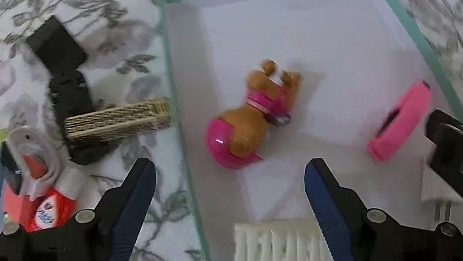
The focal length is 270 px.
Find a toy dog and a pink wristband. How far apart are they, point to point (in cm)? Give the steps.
Toy dog: pixel (233, 137), depth ≈ 15.7 cm
Pink wristband: pixel (401, 121), depth ≈ 15.4 cm
Gap in the image plane ≈ 11.4 cm
Depth gap = 15.7 − 15.4 = 0.3 cm
Straight-line distance = √(gap in the image plane² + depth gap²) = √(11.4² + 0.3²) = 11.4 cm
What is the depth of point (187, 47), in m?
0.236
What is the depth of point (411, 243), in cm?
6.0
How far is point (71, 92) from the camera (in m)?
0.187
